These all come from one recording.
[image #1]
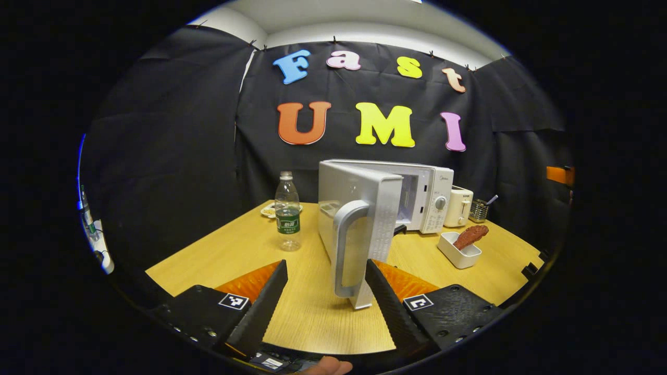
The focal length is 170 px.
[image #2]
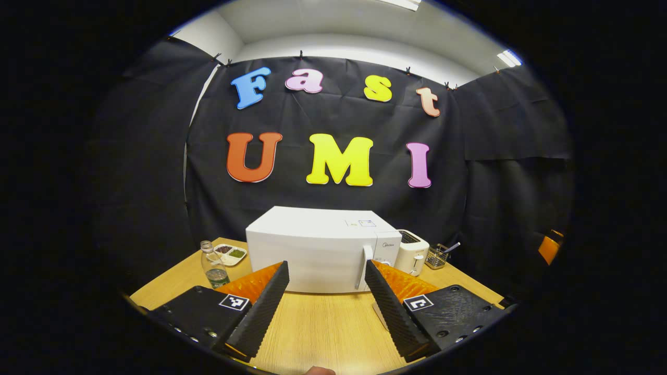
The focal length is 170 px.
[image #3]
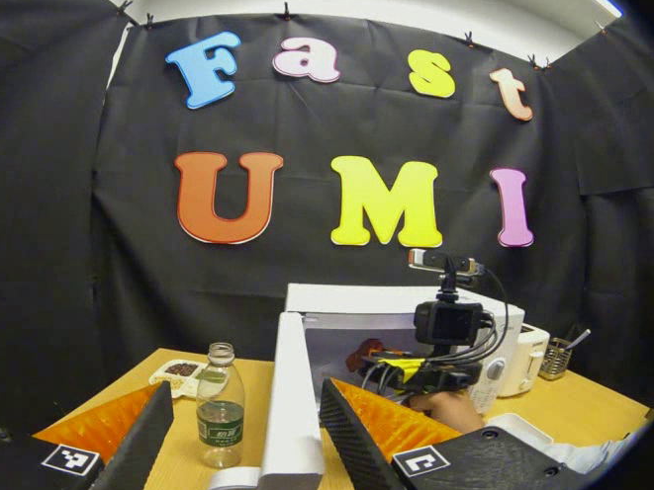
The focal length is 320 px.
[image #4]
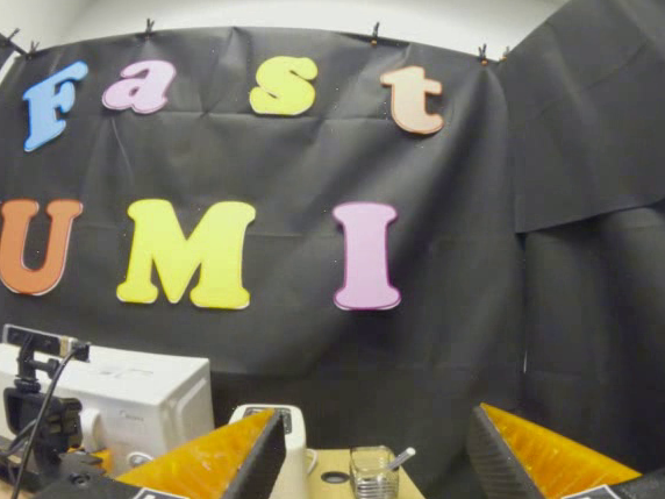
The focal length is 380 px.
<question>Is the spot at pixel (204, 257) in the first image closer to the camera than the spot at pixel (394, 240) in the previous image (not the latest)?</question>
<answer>yes</answer>
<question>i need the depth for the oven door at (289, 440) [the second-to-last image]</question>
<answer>0.140 meters</answer>
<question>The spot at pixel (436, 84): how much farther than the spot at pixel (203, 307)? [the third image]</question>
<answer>0.178 meters</answer>
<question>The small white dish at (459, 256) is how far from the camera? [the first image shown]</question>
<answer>0.271 meters</answer>
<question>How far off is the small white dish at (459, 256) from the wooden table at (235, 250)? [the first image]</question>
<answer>0.551 meters</answer>
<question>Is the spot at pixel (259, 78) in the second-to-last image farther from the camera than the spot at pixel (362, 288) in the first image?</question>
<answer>yes</answer>
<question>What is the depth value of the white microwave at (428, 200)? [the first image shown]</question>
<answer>0.440 meters</answer>
